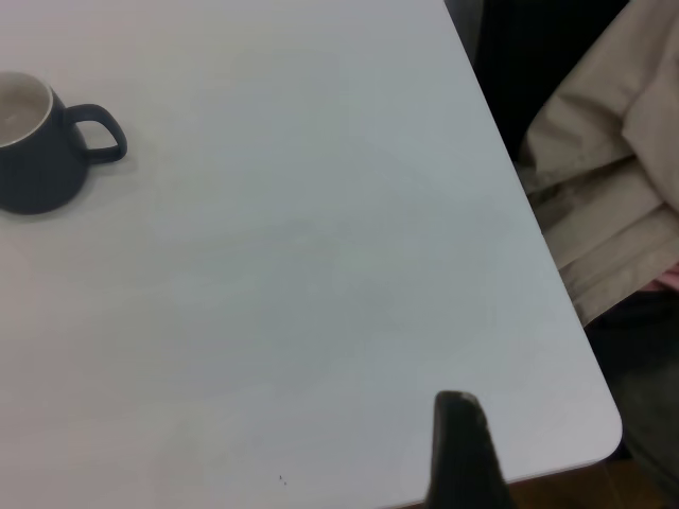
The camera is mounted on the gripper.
**Question:** Check whether the distance from the camera to the spot at pixel column 237, row 19 exceeds 1000 mm.
Options: Yes | No
**Answer:** No

**Question:** The spot at pixel column 317, row 213 is further than the spot at pixel column 21, row 373 by how much?
Options: 132 mm | 78 mm
**Answer:** 78 mm

**Question:** Where along the depth axis is the spot at pixel column 205, row 271, counting from the camera?
Options: 341 mm | 523 mm
**Answer:** 523 mm

**Question:** What's the camera's distance to the spot at pixel column 110, row 180?
Options: 1168 mm | 561 mm | 1687 mm | 809 mm
**Answer:** 561 mm

**Question:** The spot at pixel column 675, row 139 — depth?
Options: 575 mm | 1203 mm | 2514 mm
**Answer:** 575 mm

**Question:** what depth is the spot at pixel column 303, row 167 at
Options: 270 mm | 1236 mm | 126 mm | 577 mm
**Answer:** 577 mm

